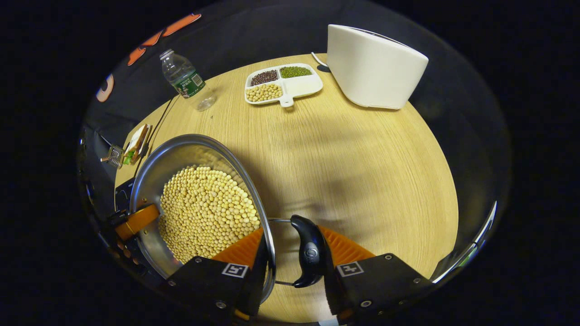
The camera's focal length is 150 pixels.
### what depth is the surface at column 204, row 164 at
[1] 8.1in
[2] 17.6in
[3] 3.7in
[1]

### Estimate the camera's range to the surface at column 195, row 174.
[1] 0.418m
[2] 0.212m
[2]

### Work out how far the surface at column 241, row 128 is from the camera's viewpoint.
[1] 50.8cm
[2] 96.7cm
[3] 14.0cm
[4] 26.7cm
[4]

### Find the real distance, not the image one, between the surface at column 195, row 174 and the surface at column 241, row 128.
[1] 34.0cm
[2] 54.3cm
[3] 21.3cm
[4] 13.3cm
[4]

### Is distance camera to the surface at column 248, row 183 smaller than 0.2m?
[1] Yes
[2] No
[1]

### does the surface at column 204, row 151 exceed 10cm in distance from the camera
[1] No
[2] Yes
[2]

